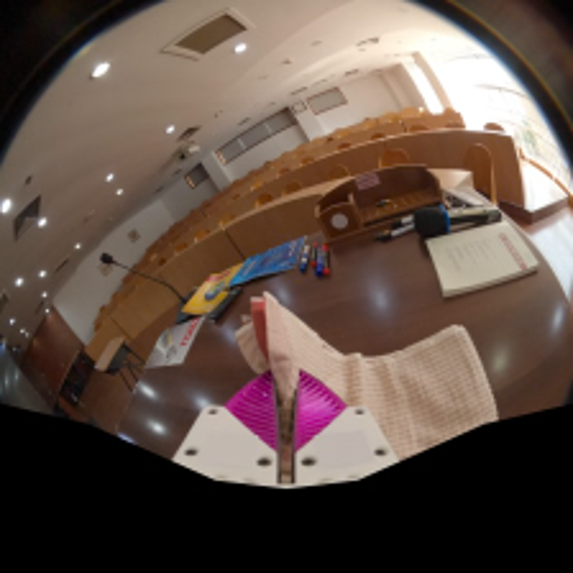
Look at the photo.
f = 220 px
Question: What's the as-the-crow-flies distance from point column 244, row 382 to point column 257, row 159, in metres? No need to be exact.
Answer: About 7.67 metres.

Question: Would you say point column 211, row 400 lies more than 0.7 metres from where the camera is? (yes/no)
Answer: No

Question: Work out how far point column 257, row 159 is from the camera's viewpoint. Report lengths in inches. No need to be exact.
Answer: Point column 257, row 159 sits about 261 inches away.

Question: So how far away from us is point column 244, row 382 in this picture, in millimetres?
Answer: Roughly 425 millimetres.

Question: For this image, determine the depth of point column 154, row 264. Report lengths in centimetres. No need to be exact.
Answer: Point column 154, row 264 sits about 436 centimetres away.

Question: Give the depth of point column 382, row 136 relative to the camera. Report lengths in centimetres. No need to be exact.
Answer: I'd say 276 centimetres.

